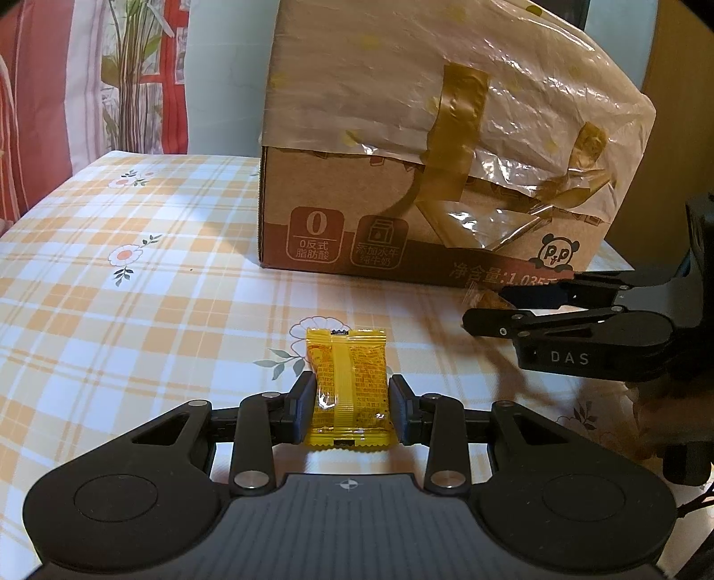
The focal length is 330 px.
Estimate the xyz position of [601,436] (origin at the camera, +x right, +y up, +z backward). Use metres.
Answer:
(0.170, -0.090, -0.164)

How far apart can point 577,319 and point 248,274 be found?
0.688ft

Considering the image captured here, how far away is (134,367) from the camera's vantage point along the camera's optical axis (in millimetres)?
153

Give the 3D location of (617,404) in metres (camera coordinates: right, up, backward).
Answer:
(0.206, -0.079, -0.186)

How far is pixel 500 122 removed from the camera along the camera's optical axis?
0.168m

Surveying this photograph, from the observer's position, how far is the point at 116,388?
0.140 m

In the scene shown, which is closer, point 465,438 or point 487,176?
point 465,438

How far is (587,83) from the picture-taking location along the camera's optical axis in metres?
0.142

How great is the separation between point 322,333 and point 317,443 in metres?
0.061

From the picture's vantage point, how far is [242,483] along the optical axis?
5.8 cm

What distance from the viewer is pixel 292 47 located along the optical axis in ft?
0.453

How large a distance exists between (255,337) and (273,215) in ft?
0.261

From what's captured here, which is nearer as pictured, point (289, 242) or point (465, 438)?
point (465, 438)

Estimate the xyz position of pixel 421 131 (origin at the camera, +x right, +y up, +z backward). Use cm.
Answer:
(4.2, 10.0, -17.3)

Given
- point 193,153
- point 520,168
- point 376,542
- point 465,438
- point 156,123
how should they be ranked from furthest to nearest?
point 193,153, point 156,123, point 520,168, point 465,438, point 376,542

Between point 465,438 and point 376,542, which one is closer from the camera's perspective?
point 376,542

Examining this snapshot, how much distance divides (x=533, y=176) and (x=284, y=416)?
0.209 m

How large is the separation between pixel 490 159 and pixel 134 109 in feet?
2.089

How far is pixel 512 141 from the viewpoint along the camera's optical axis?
0.175 m

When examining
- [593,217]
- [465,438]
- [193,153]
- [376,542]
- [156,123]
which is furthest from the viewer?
[193,153]

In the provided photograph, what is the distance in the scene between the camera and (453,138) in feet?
0.575

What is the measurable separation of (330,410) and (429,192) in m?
0.142

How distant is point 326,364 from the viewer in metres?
0.159
